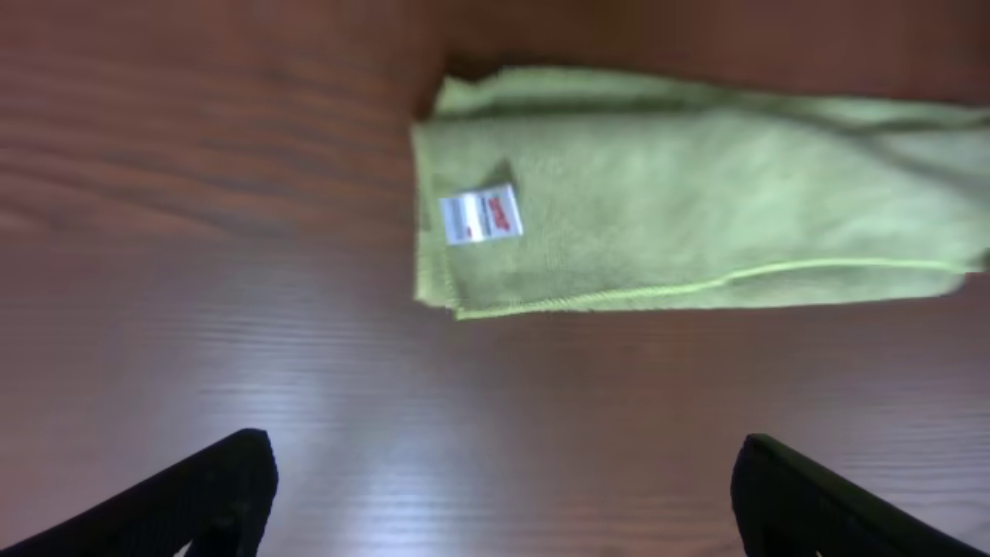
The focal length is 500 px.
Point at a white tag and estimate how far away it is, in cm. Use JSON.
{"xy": [480, 211], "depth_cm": 22.2}
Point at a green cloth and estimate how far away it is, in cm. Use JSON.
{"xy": [713, 195], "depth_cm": 25.6}
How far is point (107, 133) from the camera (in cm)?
21.4
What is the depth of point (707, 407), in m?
0.287
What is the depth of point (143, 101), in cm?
21.5
